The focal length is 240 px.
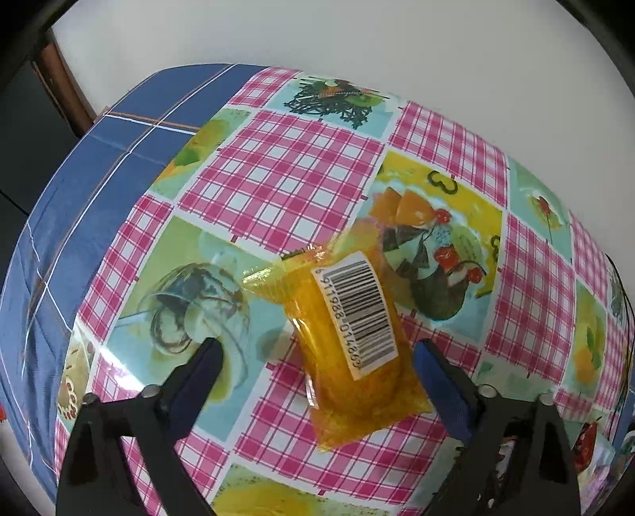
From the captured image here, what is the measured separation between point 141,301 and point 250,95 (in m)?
0.22

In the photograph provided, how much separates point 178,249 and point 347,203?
0.397 ft

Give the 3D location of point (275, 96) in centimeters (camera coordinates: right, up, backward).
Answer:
(-4.1, 17.7, -19.5)

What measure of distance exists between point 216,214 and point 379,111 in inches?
6.76

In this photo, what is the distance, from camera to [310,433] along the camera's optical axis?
11.9 centimetres

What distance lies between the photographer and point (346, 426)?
103mm

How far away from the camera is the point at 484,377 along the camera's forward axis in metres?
0.13

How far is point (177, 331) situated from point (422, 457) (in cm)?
17.7

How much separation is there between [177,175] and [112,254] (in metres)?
0.09

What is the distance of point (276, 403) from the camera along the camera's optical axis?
0.408ft

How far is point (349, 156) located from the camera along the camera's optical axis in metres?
0.17

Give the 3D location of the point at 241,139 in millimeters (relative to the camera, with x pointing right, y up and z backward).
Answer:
(-65, 115, -180)

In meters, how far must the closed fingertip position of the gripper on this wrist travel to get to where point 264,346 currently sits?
0.03

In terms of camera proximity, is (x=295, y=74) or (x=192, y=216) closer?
(x=192, y=216)

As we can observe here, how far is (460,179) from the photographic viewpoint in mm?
167

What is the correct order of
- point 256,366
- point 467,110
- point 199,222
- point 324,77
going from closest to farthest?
point 256,366 < point 199,222 < point 467,110 < point 324,77

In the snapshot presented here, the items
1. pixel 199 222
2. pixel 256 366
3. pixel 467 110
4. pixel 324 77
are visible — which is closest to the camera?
pixel 256 366

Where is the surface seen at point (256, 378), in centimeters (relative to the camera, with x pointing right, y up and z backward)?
(-3.4, -6.1, -12.8)

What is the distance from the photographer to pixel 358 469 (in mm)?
111

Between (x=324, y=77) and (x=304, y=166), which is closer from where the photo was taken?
(x=304, y=166)

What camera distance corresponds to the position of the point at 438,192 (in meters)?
0.16

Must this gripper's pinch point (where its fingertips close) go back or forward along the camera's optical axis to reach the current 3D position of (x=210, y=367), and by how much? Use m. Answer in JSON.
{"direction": "back", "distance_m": 0.040}

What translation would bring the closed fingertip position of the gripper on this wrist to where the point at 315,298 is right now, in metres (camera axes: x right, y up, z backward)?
(0.000, 0.024, 0.028)

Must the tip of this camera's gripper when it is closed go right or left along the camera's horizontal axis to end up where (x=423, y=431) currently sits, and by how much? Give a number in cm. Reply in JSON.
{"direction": "right", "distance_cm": 6.7}

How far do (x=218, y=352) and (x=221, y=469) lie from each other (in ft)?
0.30

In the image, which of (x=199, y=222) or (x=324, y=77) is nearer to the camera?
(x=199, y=222)

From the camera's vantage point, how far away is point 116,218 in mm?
159
